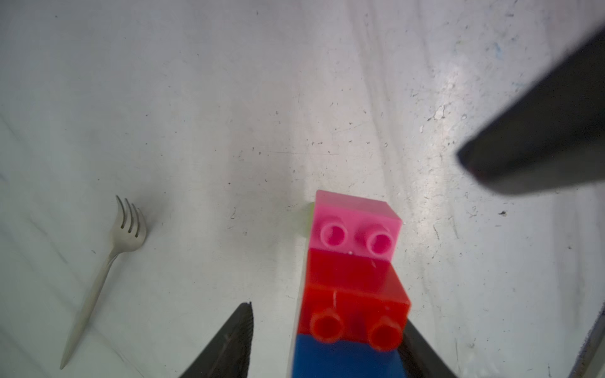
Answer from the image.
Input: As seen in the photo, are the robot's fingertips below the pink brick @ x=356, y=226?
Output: Yes.
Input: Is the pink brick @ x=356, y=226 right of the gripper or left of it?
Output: Confirmed: right.
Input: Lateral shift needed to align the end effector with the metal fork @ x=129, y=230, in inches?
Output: About 5.8 inches to the left, I think.
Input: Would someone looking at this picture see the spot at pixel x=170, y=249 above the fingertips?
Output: Yes.
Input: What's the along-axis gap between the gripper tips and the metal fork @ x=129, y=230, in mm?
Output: The metal fork @ x=129, y=230 is 76 millimeters ahead.
